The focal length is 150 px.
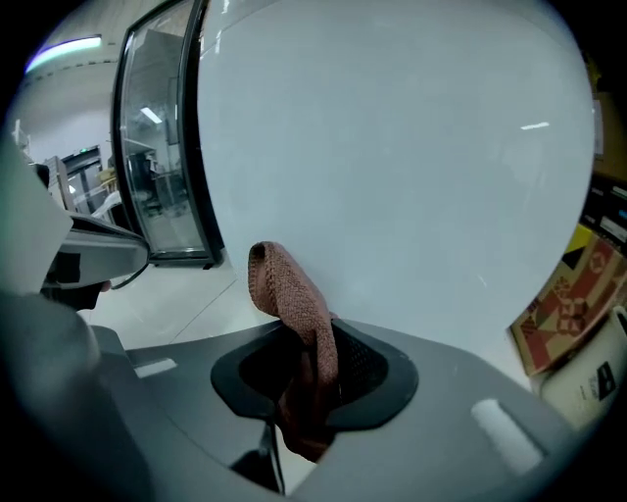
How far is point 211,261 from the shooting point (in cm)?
41.6

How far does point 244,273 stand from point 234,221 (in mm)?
65

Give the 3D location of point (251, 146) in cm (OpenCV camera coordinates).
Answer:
(-3.9, -6.1, 7.5)

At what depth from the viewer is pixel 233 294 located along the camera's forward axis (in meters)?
0.346

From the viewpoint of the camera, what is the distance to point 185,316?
278 millimetres

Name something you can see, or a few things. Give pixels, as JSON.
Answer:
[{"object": "reddish-brown cloth", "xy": [295, 294]}]

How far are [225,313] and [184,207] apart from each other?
34.6cm

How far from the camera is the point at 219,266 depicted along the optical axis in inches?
17.77

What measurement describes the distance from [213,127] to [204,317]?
0.378 meters

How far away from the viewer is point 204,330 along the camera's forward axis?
9.99 inches

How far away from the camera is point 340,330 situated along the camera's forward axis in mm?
73

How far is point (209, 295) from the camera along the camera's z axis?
0.340 meters

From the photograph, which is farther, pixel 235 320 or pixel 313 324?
pixel 235 320

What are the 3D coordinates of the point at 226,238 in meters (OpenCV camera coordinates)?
(-0.086, -0.008, 0.131)

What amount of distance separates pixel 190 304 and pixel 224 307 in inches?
4.48

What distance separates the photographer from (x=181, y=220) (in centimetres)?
38.6

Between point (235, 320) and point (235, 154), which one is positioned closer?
point (235, 154)
